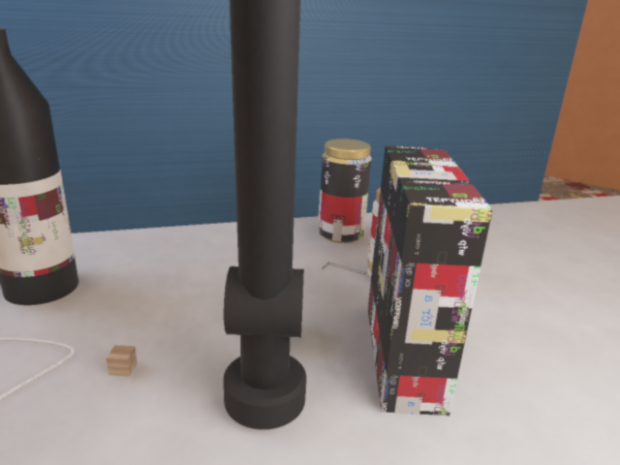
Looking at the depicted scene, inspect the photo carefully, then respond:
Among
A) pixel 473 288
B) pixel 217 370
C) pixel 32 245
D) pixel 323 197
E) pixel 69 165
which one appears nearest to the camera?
pixel 473 288

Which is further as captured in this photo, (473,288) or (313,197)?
(313,197)

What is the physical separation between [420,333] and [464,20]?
2.996ft

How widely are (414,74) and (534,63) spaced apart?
1.034ft

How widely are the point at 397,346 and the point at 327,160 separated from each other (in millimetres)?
385

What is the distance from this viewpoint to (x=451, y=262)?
0.409 m

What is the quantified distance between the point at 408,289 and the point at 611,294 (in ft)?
1.436

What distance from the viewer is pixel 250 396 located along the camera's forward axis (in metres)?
0.440

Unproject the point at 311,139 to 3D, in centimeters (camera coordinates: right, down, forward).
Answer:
(0.3, -21.1, 113.5)

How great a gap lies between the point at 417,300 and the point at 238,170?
18.5 centimetres

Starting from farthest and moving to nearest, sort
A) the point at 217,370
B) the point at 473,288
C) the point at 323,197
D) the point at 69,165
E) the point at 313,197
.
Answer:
1. the point at 313,197
2. the point at 69,165
3. the point at 323,197
4. the point at 217,370
5. the point at 473,288

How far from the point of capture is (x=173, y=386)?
1.633 feet

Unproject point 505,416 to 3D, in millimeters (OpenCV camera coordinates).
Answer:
(186, 175, 480)

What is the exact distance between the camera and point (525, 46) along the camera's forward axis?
3.884 feet

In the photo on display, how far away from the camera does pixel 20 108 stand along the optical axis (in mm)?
531

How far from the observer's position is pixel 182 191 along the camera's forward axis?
1.103 m

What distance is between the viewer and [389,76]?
1.124 meters

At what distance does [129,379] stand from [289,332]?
0.195m

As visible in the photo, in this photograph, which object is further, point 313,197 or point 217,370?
point 313,197

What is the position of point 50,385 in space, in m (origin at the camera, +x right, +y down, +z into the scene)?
(-0.253, 0.149, 0.492)

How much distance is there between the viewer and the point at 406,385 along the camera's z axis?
46.2 centimetres

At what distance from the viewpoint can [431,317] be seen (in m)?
0.431
